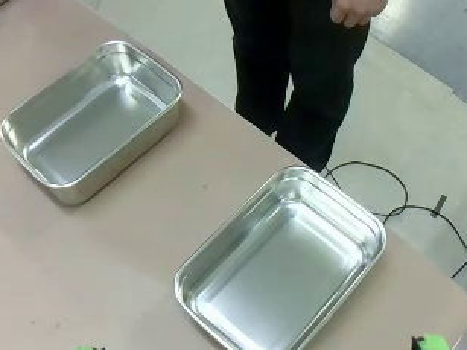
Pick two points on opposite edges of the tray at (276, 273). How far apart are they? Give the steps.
Real size ≈ 18.5 cm
Edges: (215, 337), (344, 195)
Size in pixels = √((344 - 215)² + (337 - 195)²) = 192 px
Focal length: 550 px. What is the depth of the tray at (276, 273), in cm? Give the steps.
Distance from the camera = focal length · real size / size in pixels = 550 · 18.5 / 192 = 53.0 cm
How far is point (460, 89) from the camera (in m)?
1.835
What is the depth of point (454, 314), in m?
0.521
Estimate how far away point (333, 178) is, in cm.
164.2
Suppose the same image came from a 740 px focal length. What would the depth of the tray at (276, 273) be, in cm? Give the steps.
Distance from the camera = focal length · real size / size in pixels = 740 · 18.5 / 192 = 71.3 cm
